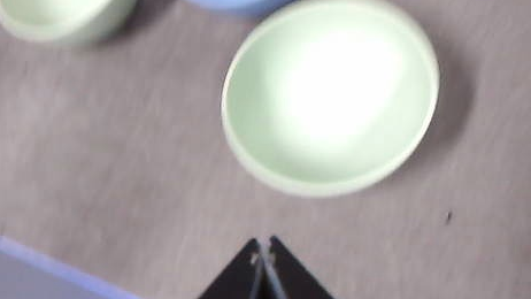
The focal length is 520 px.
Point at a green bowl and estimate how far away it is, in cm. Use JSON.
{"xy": [330, 91], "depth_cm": 38.3}
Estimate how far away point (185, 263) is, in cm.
37.2
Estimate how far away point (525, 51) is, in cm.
35.2
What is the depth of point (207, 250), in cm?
37.2
